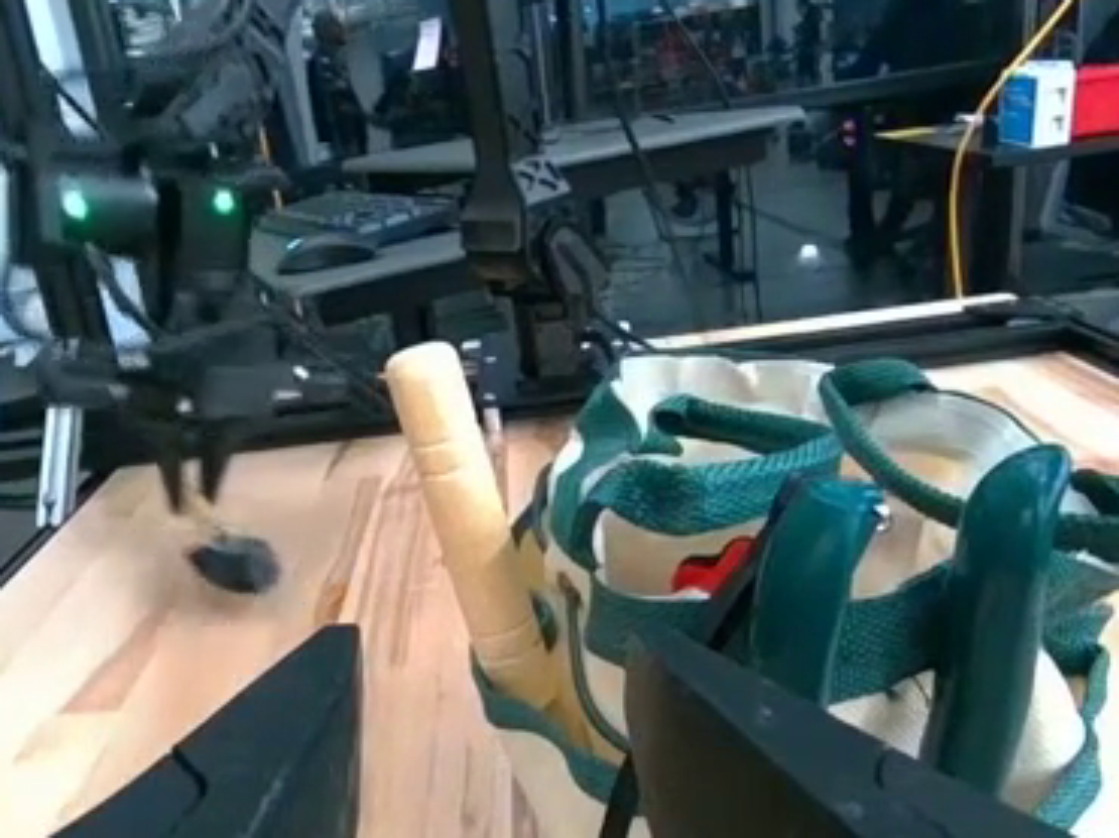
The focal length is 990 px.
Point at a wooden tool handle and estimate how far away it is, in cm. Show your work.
Pixel: (421, 370)
Opposite edges: (415, 346), (530, 703)
Span in pixels = √((530 − 415)² + (703 − 346)²) = 375 px
Physical span ≈ 8.5 cm
Depth = focal length × physical span ÷ span in pixels = 990 × 8.5 ÷ 375 = 22.4 cm
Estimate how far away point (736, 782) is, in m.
0.078
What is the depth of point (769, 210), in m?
3.735
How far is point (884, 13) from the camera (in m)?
3.258
